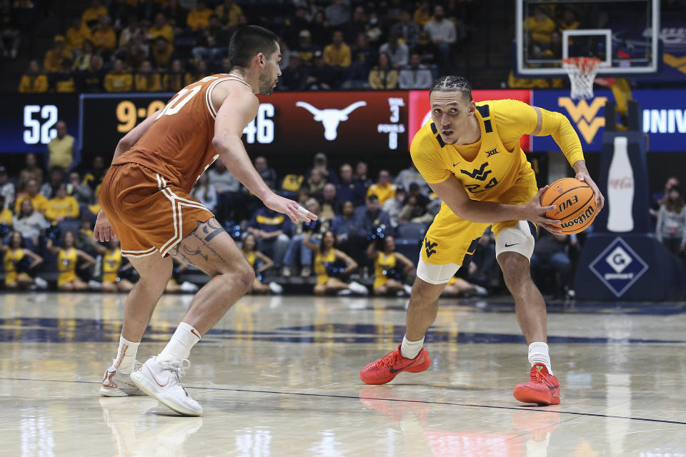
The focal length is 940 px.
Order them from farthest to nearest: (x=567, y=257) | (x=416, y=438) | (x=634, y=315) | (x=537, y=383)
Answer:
(x=567, y=257) → (x=634, y=315) → (x=537, y=383) → (x=416, y=438)

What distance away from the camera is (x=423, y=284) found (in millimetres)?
5707

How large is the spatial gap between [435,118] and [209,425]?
205 cm

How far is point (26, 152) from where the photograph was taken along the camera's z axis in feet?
56.2

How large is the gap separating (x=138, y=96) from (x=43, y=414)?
485 inches

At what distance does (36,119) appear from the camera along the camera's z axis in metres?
16.8

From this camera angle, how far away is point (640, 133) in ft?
42.2

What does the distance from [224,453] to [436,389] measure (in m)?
1.98

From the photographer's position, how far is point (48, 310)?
1095 cm

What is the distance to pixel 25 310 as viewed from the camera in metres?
10.9

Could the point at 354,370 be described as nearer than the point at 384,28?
Yes

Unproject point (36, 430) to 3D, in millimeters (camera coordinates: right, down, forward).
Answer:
(-1347, 888, 4141)

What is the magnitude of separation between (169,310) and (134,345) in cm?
575

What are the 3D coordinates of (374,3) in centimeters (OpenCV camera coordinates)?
(62, -441, 1841)

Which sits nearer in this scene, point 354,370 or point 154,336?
point 354,370

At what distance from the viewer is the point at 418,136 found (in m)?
5.34

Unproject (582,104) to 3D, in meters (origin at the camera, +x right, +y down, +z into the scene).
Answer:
(3.82, -1.97, 14.98)

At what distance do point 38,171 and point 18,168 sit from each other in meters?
2.23

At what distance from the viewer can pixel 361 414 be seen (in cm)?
458

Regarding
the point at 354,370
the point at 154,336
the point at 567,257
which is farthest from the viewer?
the point at 567,257

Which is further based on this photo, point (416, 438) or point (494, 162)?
point (494, 162)

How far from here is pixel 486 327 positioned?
9.09 m

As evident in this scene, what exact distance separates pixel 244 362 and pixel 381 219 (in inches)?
306
